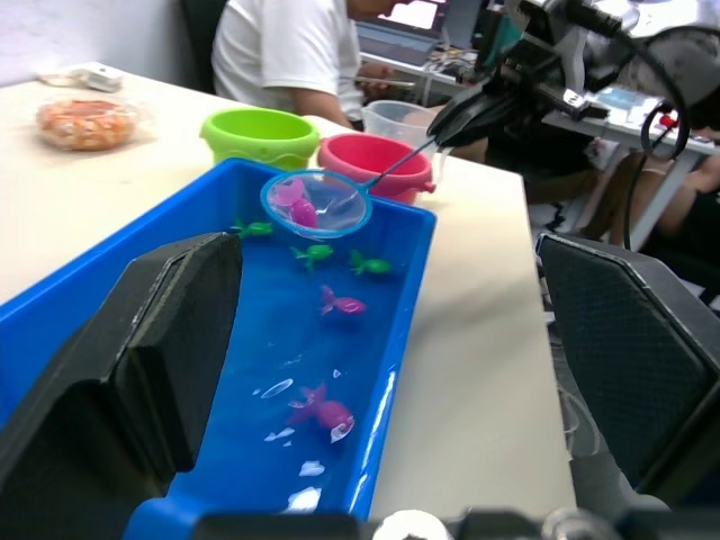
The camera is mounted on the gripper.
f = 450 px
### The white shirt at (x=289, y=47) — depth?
897 mm from the camera.

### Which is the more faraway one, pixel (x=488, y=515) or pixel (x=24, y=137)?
I'd go with pixel (x=24, y=137).

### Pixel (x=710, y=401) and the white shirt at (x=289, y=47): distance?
Approximately 982 mm.

